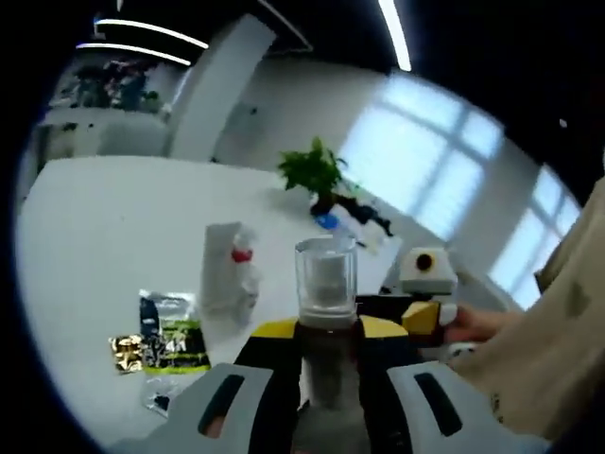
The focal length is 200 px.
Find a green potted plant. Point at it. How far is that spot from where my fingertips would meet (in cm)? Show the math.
Where the fingertips would meet: at (317, 310), depth ≈ 12.4 cm
Green potted plant: at (314, 170), depth ≈ 98.4 cm
Forward = object depth − fingertip depth = 98.4 − 12.4 = 86.0 cm
Right of the fingertips ≈ -3.5 cm
Down from the fingertips ≈ -36.3 cm
Straight-line distance = √(forward² + right² + down²) = √(86.0² + (-3.5)² + (-36.3)²) = 93.4 cm
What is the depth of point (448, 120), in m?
1.71
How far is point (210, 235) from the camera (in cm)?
23.9
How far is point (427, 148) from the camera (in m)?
1.89
